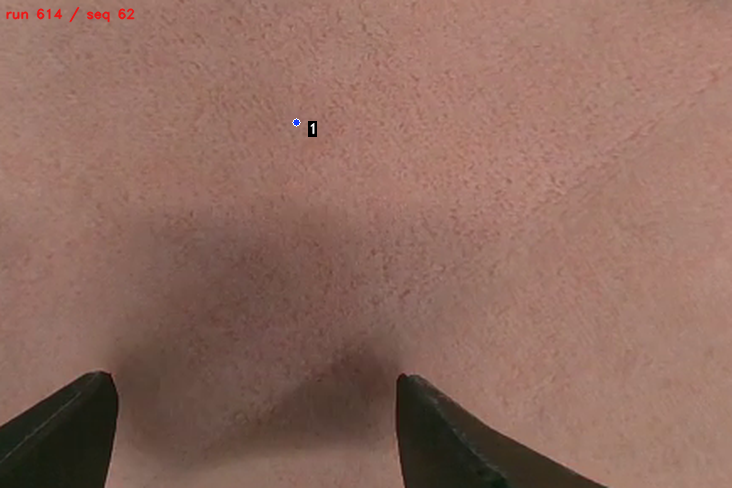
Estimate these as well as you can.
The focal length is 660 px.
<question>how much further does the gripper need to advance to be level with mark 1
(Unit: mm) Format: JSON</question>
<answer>{"answer_mm": 37}</answer>
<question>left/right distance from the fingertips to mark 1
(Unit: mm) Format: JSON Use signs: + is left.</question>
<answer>{"left_mm": -10}</answer>
